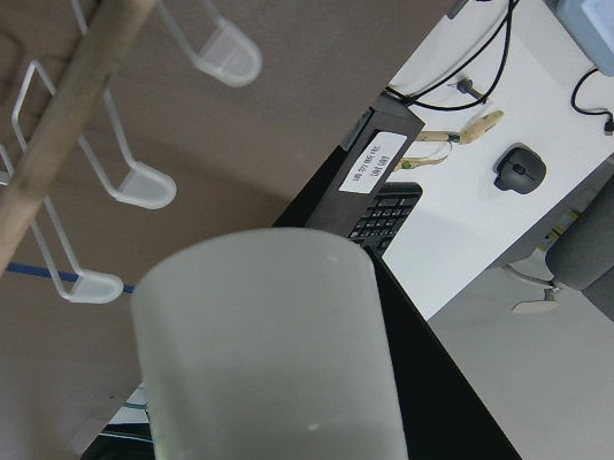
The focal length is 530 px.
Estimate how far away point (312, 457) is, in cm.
11.2
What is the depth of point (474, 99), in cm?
68.5
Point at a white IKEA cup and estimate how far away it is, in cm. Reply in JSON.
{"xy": [265, 359], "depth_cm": 11.6}
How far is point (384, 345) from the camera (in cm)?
13.8
